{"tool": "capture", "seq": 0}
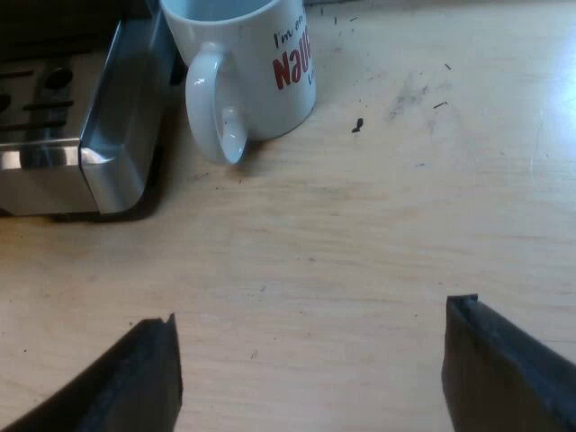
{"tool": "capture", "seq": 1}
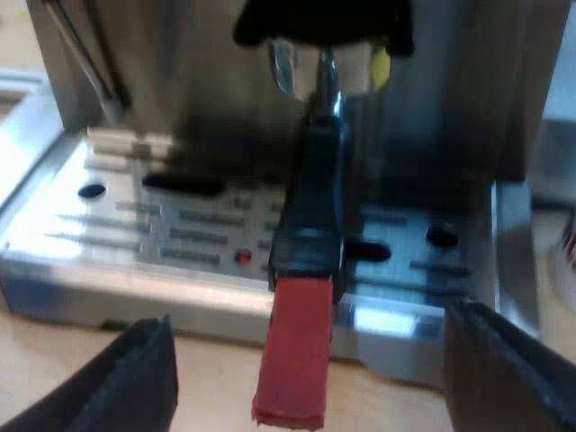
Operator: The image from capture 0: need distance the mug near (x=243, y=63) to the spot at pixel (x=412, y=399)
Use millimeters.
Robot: 203
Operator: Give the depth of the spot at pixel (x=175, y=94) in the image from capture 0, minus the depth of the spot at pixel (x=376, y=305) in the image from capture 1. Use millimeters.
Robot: 112
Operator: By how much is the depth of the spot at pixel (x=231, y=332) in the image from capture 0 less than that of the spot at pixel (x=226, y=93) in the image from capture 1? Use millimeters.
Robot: 53
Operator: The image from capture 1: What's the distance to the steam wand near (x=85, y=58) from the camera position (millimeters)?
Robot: 351
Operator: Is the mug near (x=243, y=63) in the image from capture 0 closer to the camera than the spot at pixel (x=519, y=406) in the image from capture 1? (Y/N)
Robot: N.
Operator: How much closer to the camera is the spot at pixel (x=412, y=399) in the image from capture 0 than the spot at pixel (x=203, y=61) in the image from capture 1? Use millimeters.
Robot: 74
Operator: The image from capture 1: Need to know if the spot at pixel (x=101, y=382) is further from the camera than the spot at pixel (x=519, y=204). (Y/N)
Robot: N.
